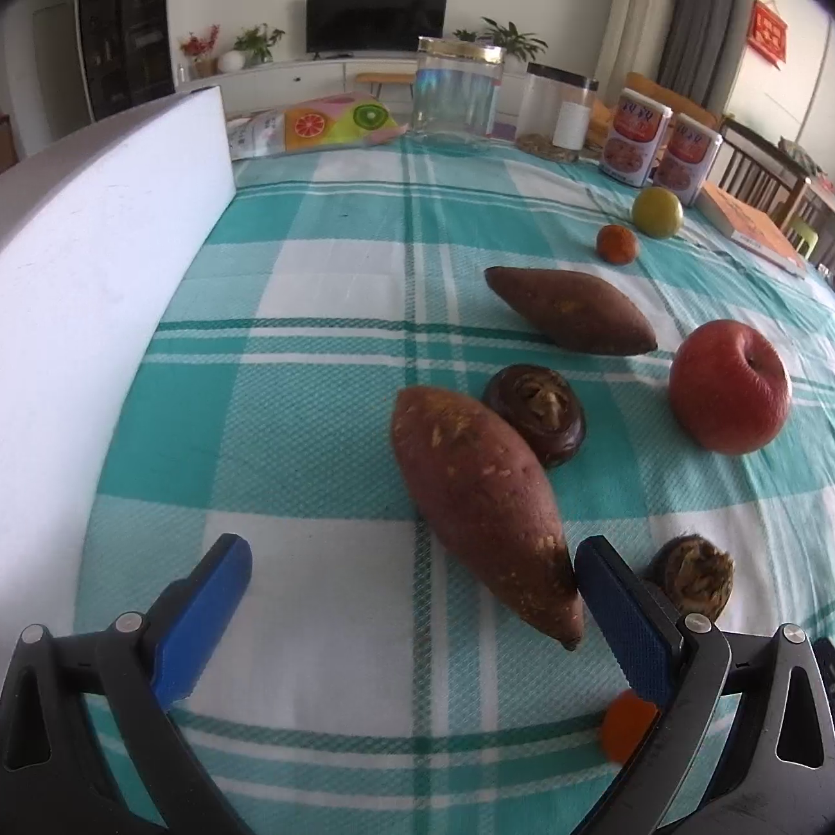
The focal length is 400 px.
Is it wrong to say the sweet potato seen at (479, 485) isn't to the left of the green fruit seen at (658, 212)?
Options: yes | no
yes
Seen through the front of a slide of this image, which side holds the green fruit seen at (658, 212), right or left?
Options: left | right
right
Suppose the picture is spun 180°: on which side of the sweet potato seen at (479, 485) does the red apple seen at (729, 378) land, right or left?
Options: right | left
left
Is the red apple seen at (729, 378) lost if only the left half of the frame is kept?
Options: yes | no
yes
